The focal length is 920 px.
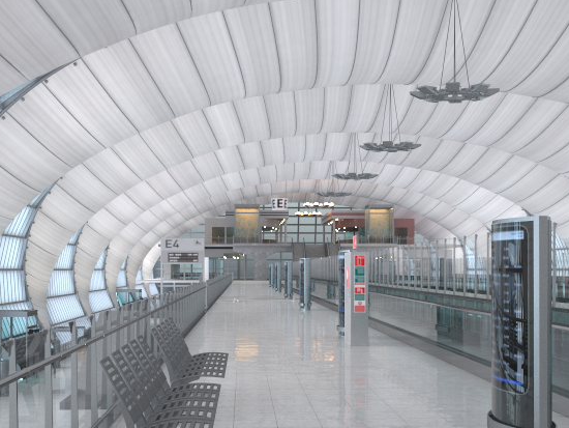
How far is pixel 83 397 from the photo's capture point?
783 cm

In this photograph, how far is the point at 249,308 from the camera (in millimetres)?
34666

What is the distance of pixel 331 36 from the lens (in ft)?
148

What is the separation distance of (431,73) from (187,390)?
43696 mm

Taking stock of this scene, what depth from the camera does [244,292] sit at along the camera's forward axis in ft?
189

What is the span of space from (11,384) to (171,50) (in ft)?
130

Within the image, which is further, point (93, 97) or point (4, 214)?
point (4, 214)

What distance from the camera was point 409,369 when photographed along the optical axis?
13.4m

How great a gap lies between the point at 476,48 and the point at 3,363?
43746mm

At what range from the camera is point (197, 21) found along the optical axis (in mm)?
42729

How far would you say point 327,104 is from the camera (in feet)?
210

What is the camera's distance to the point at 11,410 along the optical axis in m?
5.35

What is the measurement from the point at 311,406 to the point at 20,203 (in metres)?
41.5

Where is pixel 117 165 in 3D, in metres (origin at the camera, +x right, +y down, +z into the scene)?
(-11.59, -3.35, 64.13)

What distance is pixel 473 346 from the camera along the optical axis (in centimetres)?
1322

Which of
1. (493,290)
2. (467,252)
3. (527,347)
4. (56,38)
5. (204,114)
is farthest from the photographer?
(204,114)

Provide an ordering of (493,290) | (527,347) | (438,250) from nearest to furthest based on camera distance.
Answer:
1. (527,347)
2. (493,290)
3. (438,250)

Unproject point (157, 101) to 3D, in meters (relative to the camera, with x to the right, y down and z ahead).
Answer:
(-6.43, -5.70, 47.07)

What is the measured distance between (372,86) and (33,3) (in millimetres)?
37041

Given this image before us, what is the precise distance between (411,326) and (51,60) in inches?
735

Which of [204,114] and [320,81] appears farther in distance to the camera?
[204,114]

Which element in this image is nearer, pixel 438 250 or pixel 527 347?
pixel 527 347

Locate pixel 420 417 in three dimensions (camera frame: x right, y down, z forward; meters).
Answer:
(1.36, 2.03, 9.07)
